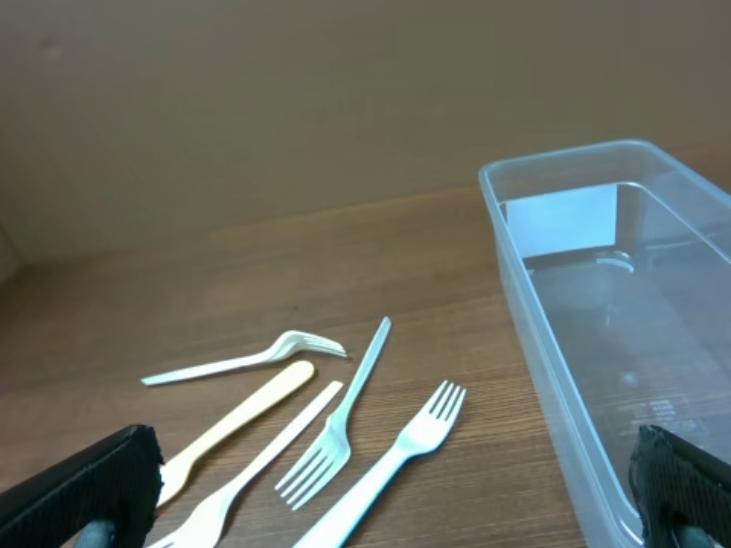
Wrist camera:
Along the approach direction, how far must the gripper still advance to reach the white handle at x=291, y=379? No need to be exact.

About 9 inches, forward only.

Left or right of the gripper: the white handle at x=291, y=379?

Pretty sure it's left.

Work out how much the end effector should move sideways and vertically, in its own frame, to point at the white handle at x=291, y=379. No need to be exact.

Move 3 inches left and 6 inches down.

